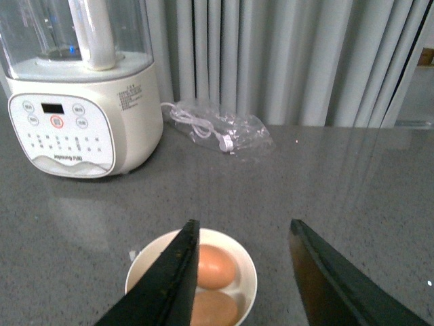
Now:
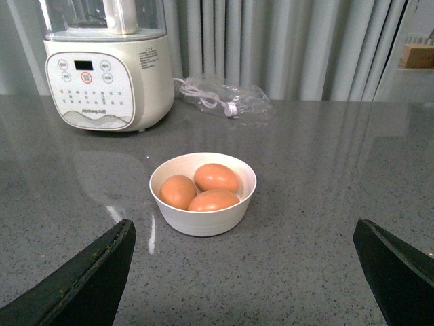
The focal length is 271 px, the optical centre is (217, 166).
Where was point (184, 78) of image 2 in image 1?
[175, 102]
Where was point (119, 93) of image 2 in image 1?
[96, 139]
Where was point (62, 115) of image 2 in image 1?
[32, 159]
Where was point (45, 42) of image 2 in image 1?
[7, 79]
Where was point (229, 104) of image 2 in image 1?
[224, 138]
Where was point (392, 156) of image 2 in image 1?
[408, 212]
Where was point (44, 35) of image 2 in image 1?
[7, 72]
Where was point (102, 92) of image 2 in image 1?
[76, 138]
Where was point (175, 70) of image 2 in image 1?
[165, 93]
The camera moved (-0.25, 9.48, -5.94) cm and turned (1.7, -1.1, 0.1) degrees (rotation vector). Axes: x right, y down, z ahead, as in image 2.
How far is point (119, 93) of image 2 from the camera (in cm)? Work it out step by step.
Match in image 1: (96, 139)
Lens distortion: small
With the camera's turn undone = (96, 139) rotated by (-1.7, 1.1, -0.1) degrees = (102, 147)
Disparity in y = 147 - 93 = 54 px
Pixels from centre = 147 - 166 = -19 px
Depth = (focal length · move down - pixels from centre · move ahead) / disparity = (271 · 9.48 - (-19) · (-5.94)) / 54 = (2569.08 - 112.86) / 54 = 2456.22 / 54 = 45.5 cm
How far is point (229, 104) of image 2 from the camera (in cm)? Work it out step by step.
Match in image 1: (224, 138)
Lens distortion: small
With the camera's turn undone = (224, 138) rotated by (-1.7, 1.1, -0.1) degrees = (229, 146)
Disparity in y = 146 - 104 = 42 px
Pixels from centre = 146 - 166 = -20 px
Depth = (focal length · move down - pixels from centre · move ahead) / disparity = (271 · 9.48 - (-20) · (-5.94)) / 42 = (2569.08 - 118.8) / 42 = 2450.28 / 42 = 58.3 cm
